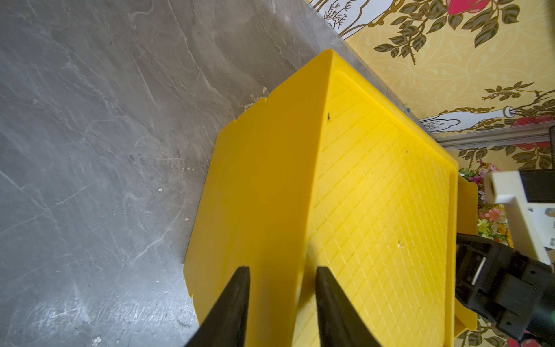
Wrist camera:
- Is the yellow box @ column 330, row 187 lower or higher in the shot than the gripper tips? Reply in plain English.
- The yellow box @ column 330, row 187 is higher in the shot.
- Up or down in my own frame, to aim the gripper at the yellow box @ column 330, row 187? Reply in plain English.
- The gripper should go up.
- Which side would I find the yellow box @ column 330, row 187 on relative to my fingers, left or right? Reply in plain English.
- The yellow box @ column 330, row 187? right.
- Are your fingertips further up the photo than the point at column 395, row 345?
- Yes.
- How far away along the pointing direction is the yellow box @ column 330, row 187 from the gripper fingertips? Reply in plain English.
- Roughly 2.6 cm.
